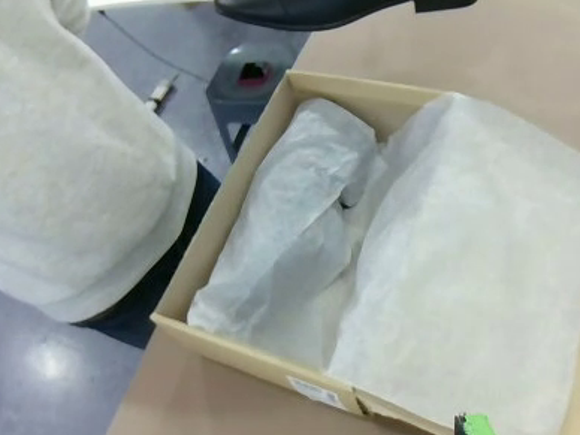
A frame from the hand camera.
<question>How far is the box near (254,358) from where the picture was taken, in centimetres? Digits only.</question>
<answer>44.9</answer>
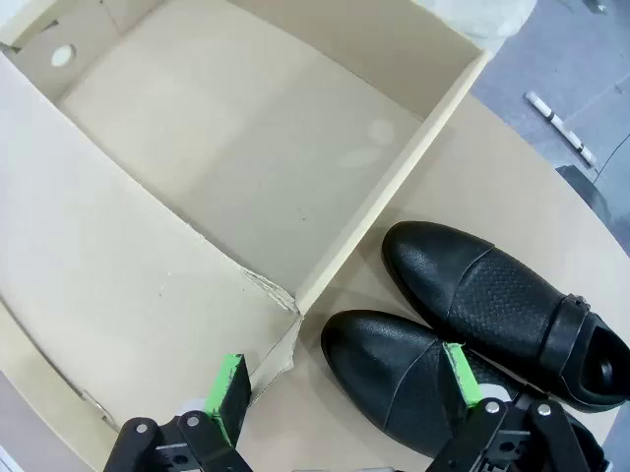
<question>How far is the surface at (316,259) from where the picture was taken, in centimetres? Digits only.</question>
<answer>28.5</answer>
